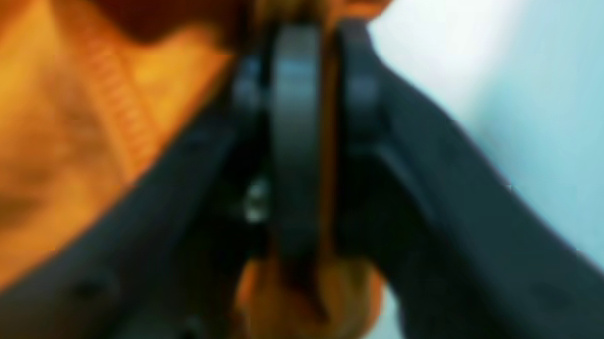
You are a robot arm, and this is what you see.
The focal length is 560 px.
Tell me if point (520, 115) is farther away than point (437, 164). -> Yes.
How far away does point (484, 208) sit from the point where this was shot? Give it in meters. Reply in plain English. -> Estimated at 0.070 meters.
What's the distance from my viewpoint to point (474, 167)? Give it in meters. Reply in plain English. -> Somewhere near 0.077 meters.
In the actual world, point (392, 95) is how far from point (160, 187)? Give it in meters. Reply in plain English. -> 0.040 meters or so.
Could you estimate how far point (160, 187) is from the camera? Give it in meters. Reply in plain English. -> About 0.076 meters from the camera.
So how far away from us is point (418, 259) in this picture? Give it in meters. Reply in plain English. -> Around 0.077 meters.
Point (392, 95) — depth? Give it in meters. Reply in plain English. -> Depth: 0.092 meters.
